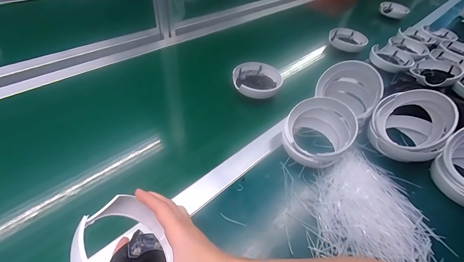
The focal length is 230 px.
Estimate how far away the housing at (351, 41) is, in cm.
78.8
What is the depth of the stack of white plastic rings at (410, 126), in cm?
46.0
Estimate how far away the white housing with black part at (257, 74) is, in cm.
56.4
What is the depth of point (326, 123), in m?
0.400
